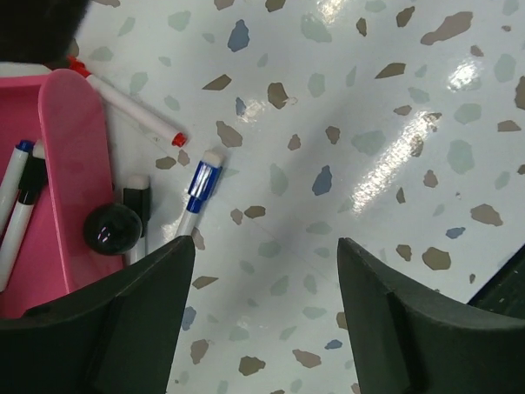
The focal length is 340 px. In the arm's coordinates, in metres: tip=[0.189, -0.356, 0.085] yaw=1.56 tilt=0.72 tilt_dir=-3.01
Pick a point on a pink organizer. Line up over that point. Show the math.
Pink organizer: at (55, 107)
Where the gripper would land: (282, 211)
Error right in the picture ≈ -0.111 m
Error up in the picture ≈ 0.061 m
Picture right, in the arm's axes = (cos(yaw), sin(yaw)) = (cos(1.56), sin(1.56)) = (0.011, 1.000)
Picture up, in the arm's axes = (-sin(yaw), cos(yaw)) = (-1.000, 0.011)
Move = error right * picture right + error up * picture up = -0.111 * (0.011, 1.000) + 0.061 * (-1.000, 0.011) = (-0.062, -0.110) m
Goal = tip + move = (0.189, -0.356) + (-0.062, -0.110) = (0.127, -0.466) m
Length of the move = sqrt((-0.062)^2 + (-0.110)^2) = 0.126 m
Lined up before the move (within 0.02 m)? 0.126 >= 0.02, so no
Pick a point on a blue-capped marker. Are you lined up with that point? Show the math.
Blue-capped marker: at (209, 168)
Where the gripper would land: (282, 211)
Error right in the picture ≈ -0.044 m
Error up in the picture ≈ 0.028 m
Picture right, in the arm's axes = (cos(yaw), sin(yaw)) = (cos(1.56), sin(1.56)) = (0.011, 1.000)
Picture up, in the arm's axes = (-sin(yaw), cos(yaw)) = (-1.000, 0.011)
Move = error right * picture right + error up * picture up = -0.044 * (0.011, 1.000) + 0.028 * (-1.000, 0.011) = (-0.028, -0.044) m
Goal = tip + move = (0.189, -0.356) + (-0.028, -0.044) = (0.161, -0.400) m
Length of the move = sqrt((-0.028)^2 + (-0.044)^2) = 0.052 m
Lined up (within 0.02 m)? 0.052 >= 0.02, so no
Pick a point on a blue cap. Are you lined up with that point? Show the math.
Blue cap: at (26, 145)
Where the gripper would land: (282, 211)
Error right in the picture ≈ -0.154 m
Error up in the picture ≈ 0.040 m
Picture right, in the arm's axes = (cos(yaw), sin(yaw)) = (cos(1.56), sin(1.56)) = (0.011, 1.000)
Picture up, in the arm's axes = (-sin(yaw), cos(yaw)) = (-1.000, 0.011)
Move = error right * picture right + error up * picture up = -0.154 * (0.011, 1.000) + 0.040 * (-1.000, 0.011) = (-0.042, -0.154) m
Goal = tip + move = (0.189, -0.356) + (-0.042, -0.154) = (0.147, -0.510) m
Length of the move = sqrt((-0.042)^2 + (-0.154)^2) = 0.160 m
Lined up (within 0.02 m)? 0.160 >= 0.02, so no
